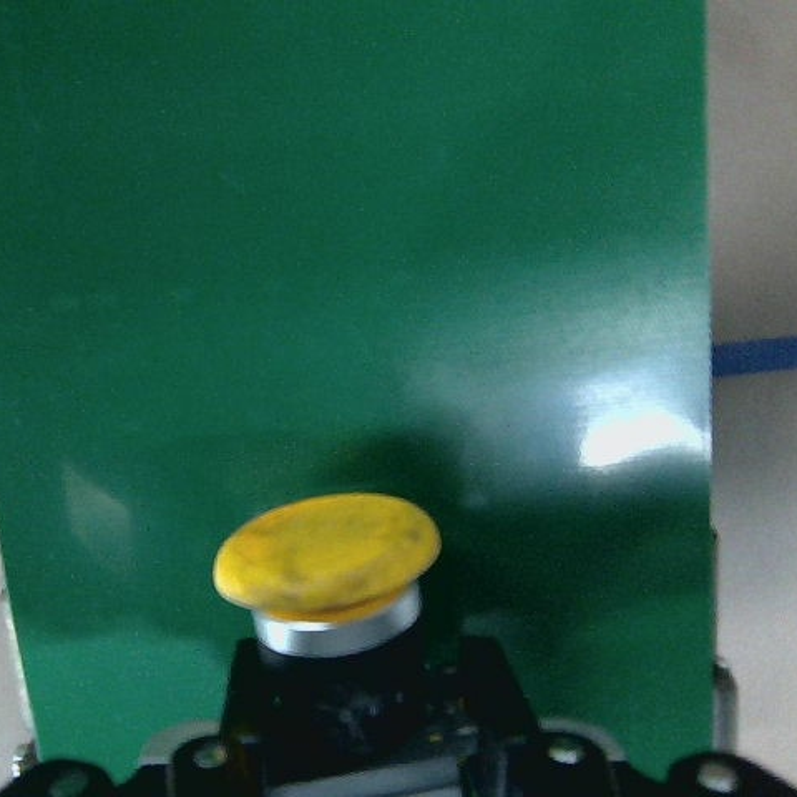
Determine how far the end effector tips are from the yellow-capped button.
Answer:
I'd put it at 4.2 centimetres.
